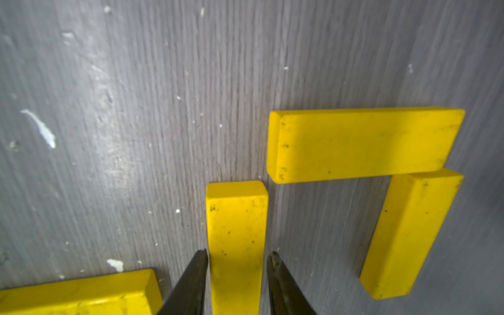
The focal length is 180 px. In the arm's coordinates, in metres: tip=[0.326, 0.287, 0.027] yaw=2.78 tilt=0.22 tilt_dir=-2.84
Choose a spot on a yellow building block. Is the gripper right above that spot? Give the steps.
Yellow building block: at (420, 195)
Going straight down, the gripper lands at: (246, 258)
Error right in the image ≈ 0.092 m
Error up in the image ≈ 0.032 m
Image right, in the arm's axes = (cos(yaw), sin(yaw)) = (cos(2.78), sin(2.78)) = (-0.935, 0.354)
Image up, in the arm's axes = (-sin(yaw), cos(yaw)) = (-0.354, -0.935)
Move = error right * image right + error up * image up = 0.092 * (-0.935, 0.354) + 0.032 * (-0.354, -0.935) = (-0.097, 0.003) m
Target = tip + move = (0.326, 0.287) + (-0.097, 0.003) = (0.229, 0.290) m
Length of the move = sqrt((-0.097)^2 + 0.003^2) = 0.097 m
Lined up (within 0.02 m)? 0.097 >= 0.02, so no
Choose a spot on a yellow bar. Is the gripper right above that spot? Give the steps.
Yellow bar: at (237, 201)
Going straight down, the gripper lands at: (246, 258)
Error right in the image ≈ -0.006 m
Error up in the image ≈ 0.037 m
Image right, in the arm's axes = (cos(yaw), sin(yaw)) = (cos(2.78), sin(2.78)) = (-0.935, 0.354)
Image up, in the arm's axes = (-sin(yaw), cos(yaw)) = (-0.354, -0.935)
Move = error right * image right + error up * image up = -0.006 * (-0.935, 0.354) + 0.037 * (-0.354, -0.935) = (-0.007, -0.037) m
Target = tip + move = (0.326, 0.287) + (-0.007, -0.037) = (0.319, 0.250) m
Length of the move = sqrt((-0.007)^2 + (-0.037)^2) = 0.038 m
Lined up (within 0.02 m)? 0.038 >= 0.02, so no
